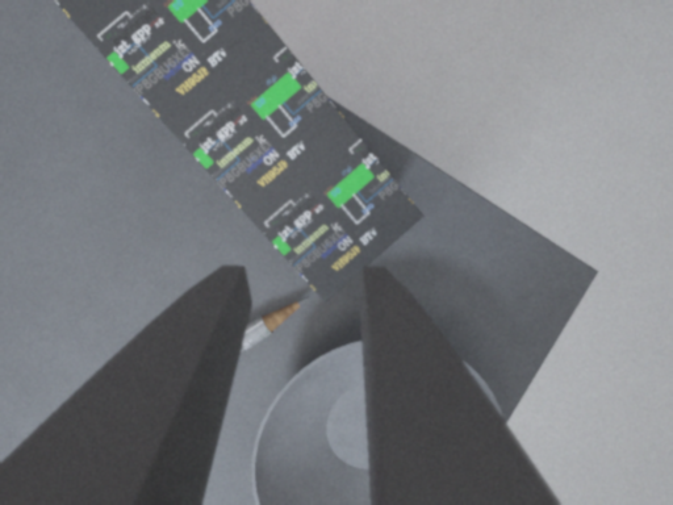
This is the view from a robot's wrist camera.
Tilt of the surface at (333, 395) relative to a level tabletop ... 33°
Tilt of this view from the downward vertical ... 8°
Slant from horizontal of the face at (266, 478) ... 51°
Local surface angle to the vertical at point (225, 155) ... 90°
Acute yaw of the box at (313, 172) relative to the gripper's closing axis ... 49°
